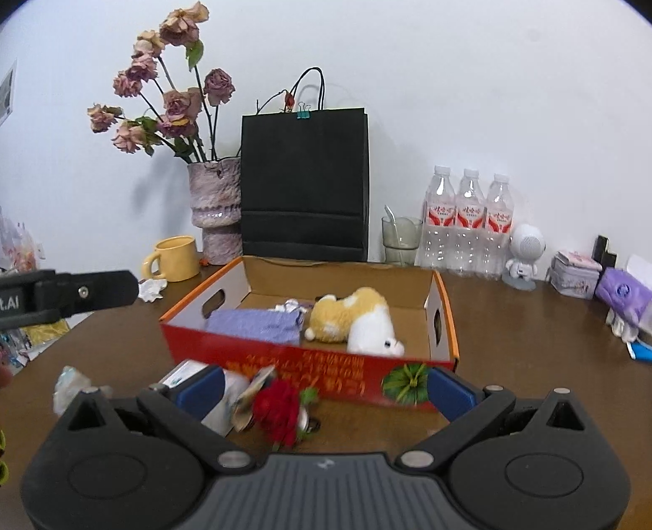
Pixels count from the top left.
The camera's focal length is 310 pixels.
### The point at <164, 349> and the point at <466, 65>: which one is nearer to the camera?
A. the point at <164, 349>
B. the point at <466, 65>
A

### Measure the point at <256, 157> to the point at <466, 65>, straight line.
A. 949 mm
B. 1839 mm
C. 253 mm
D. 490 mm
D

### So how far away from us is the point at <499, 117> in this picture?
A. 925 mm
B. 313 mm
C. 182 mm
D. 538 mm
D

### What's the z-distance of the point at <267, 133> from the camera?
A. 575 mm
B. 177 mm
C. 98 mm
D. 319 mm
A

